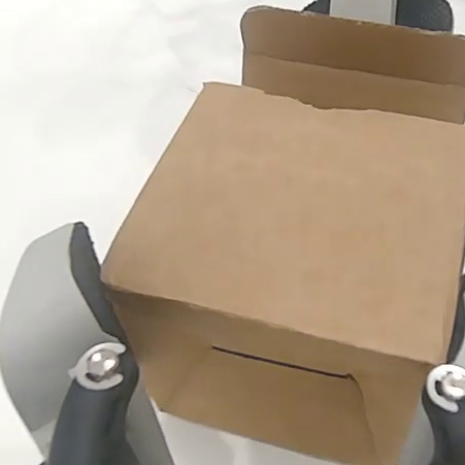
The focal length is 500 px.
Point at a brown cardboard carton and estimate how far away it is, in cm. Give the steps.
Location: (283, 269)
Edges: (138, 199), (463, 262)
Apparent size = sqrt((463 - 138)**2 + (262 - 199)**2) = 331 px
True size ~ 7.7 cm
Distance = focal length * true size / apparent size = 500 * 7.7 / 331 = 11.6 cm
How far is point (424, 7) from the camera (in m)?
0.178
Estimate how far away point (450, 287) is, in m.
0.103
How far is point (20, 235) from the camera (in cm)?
22.0
